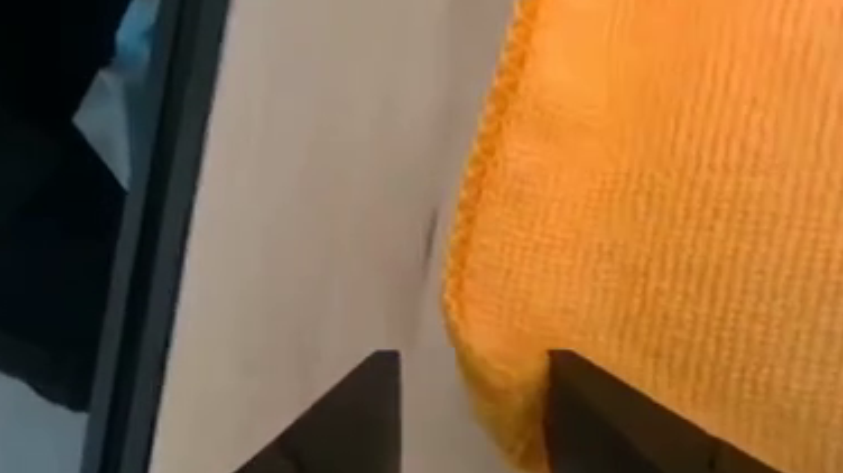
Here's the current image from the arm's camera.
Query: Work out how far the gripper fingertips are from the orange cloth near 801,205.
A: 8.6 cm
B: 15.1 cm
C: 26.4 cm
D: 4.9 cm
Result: D
